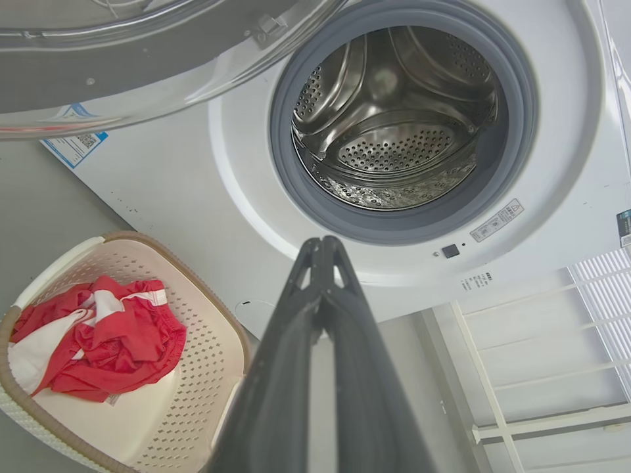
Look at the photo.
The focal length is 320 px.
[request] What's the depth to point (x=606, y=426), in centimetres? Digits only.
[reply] 142.4
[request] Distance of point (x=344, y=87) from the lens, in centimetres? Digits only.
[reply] 74.3
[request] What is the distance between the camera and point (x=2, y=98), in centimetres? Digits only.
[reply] 21.8
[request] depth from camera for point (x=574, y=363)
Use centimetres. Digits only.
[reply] 153.2
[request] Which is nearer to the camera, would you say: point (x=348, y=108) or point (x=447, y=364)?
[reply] point (x=348, y=108)
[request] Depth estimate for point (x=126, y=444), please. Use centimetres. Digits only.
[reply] 46.4
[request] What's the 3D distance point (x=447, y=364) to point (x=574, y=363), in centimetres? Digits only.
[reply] 62.5
